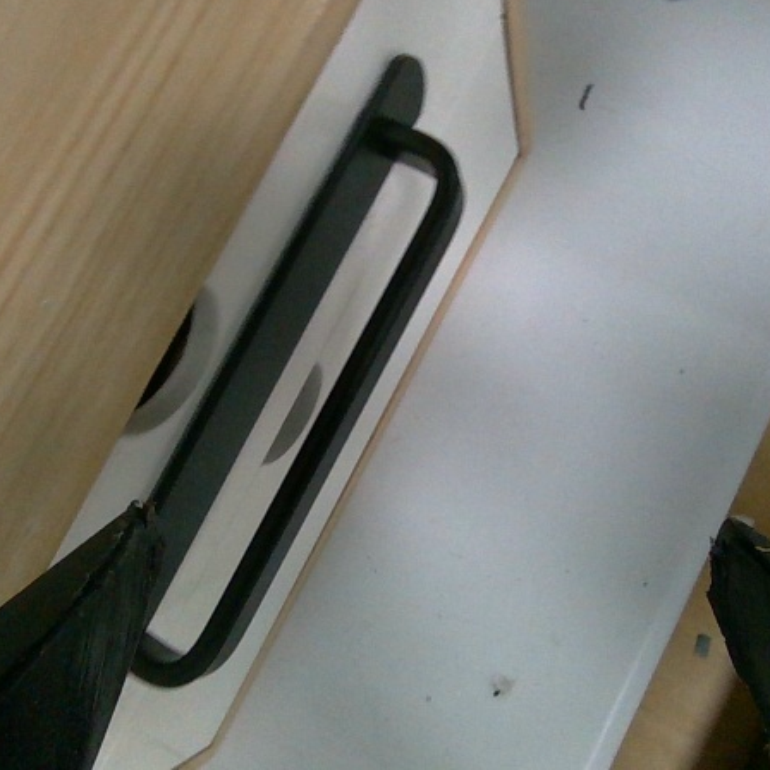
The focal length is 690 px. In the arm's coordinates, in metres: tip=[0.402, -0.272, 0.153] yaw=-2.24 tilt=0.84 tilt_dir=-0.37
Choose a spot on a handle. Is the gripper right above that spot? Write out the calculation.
Handle: at (373, 349)
Going straight down, the gripper lands at: (528, 545)
Error right in the picture ≈ -0.026 m
Error up in the picture ≈ 0.046 m
Picture right, in the arm's axes = (cos(yaw), sin(yaw)) = (cos(-2.24), sin(-2.24)) = (-0.620, -0.784)
Picture up, in the arm's axes = (-sin(yaw), cos(yaw)) = (0.784, -0.620)
Move = error right × picture right + error up × picture up = -0.026 × (-0.620, -0.784) + 0.046 × (0.784, -0.620) = (0.052, -0.008) m
New position = tip + move = (0.402, -0.272) + (0.052, -0.008) = (0.454, -0.280) m
Distance to move = √(0.052² + (-0.008)²) = 0.053 m
Lined up (within 0.02 m)? 0.053 ≥ 0.02, so no
